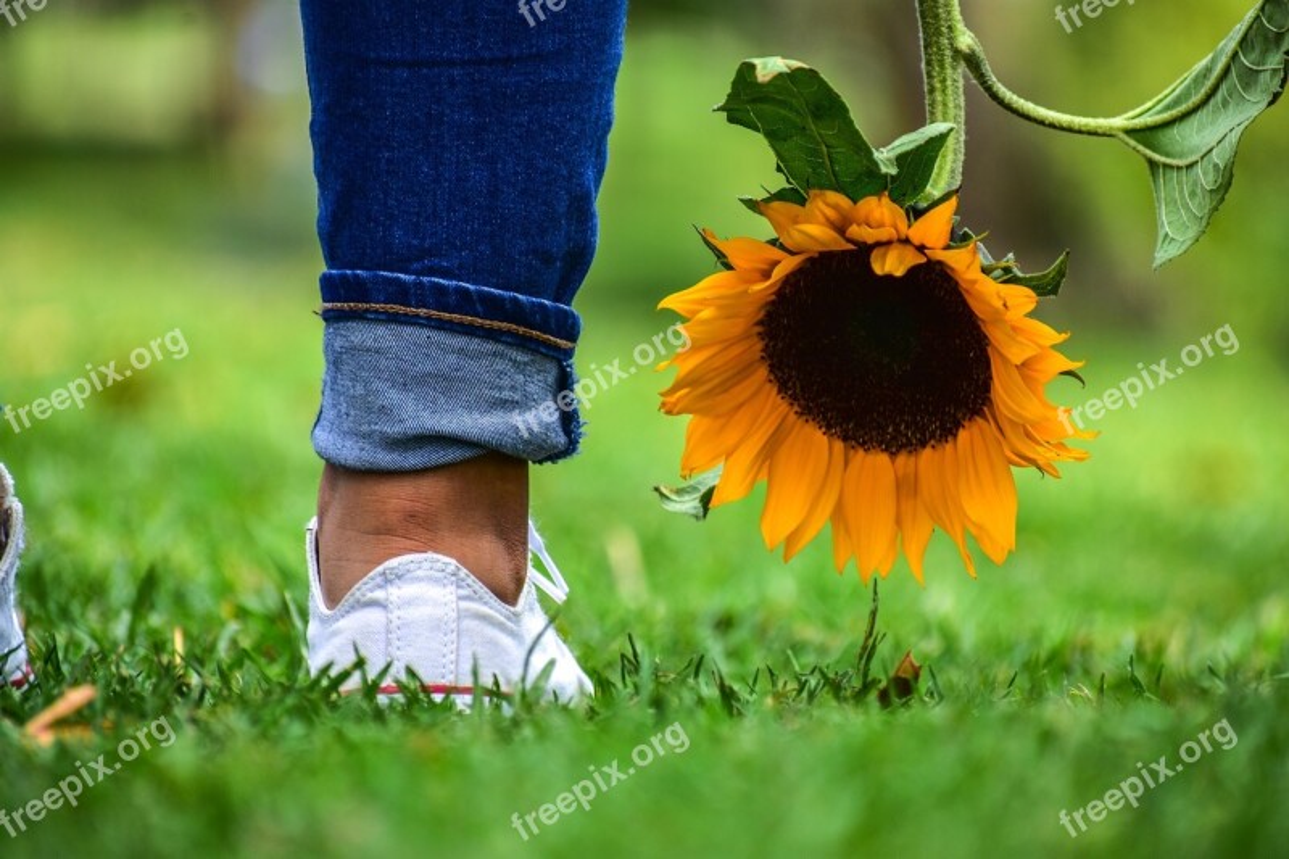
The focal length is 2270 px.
Estimate depth: the spot at [355, 493].
816 mm
What's the camera's distance to the rolled jean cuff near [442, 389]?
802 mm
Tell me the distance between the camera and the white sneaker near [440, 632].
810 mm
how far away is the sunflower near [869, 382] from the camera in this shot
812 mm
How far back from the lens is the dark sunflower center near [877, 352]?
806 mm
At what distance from the camera does the spot at [576, 186] appear?
808 mm
Could you tell me how far apart the dark sunflower center near [877, 352] and the sunflower near [869, 382] really are?
13 mm
